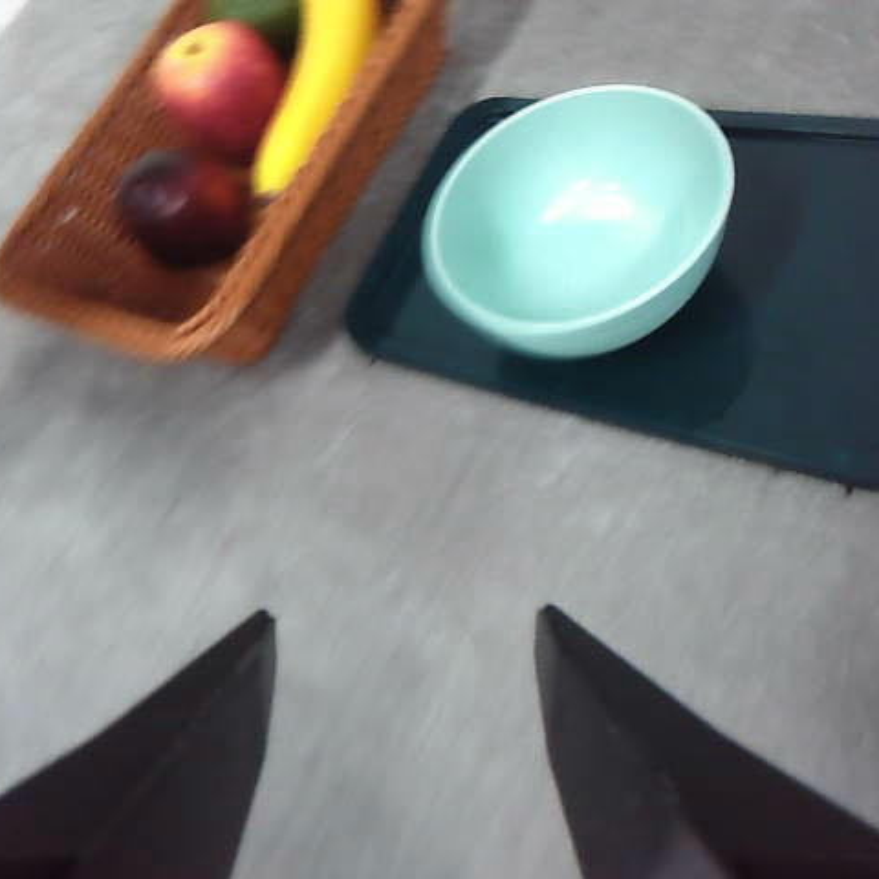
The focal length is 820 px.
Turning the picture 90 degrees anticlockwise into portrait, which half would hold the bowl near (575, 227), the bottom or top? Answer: top
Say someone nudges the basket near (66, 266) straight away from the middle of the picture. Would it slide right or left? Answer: left
